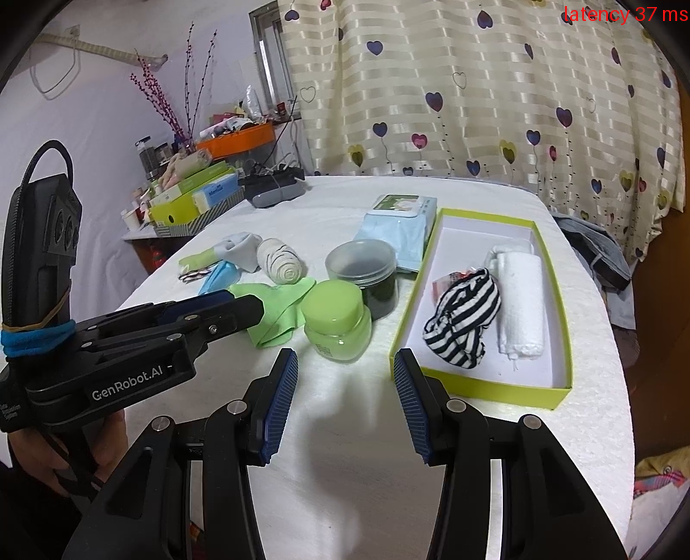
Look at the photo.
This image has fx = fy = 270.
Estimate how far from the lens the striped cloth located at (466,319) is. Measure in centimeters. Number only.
18.0
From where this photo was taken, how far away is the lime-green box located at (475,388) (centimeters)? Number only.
16.9
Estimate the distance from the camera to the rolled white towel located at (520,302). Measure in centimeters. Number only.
19.3
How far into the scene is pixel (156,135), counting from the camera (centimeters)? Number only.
87.8
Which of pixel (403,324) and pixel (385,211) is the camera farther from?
pixel (385,211)
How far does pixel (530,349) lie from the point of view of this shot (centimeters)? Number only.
17.3
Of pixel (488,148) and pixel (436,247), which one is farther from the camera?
pixel (488,148)
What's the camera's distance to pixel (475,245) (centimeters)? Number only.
33.7
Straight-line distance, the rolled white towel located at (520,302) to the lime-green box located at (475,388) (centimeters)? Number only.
8.7
